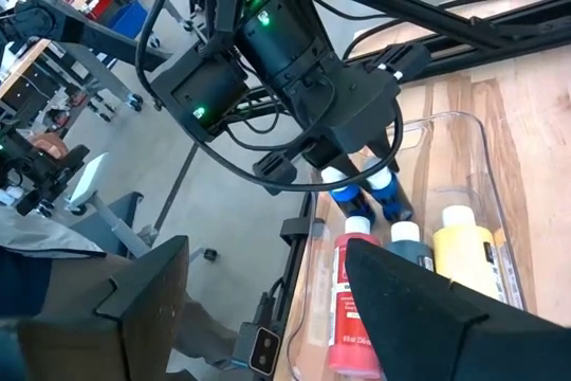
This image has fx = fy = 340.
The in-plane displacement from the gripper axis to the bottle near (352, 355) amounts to 9.4 centimetres right and 18.9 centimetres down.
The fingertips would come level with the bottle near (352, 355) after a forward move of 13.9 centimetres.
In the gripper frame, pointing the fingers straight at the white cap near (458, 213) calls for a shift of 20.7 centimetres right and 8.1 centimetres down.
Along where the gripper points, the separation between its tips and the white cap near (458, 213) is 21.0 centimetres.
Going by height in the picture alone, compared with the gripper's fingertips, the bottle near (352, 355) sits lower.
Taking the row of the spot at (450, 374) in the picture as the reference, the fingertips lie above it.
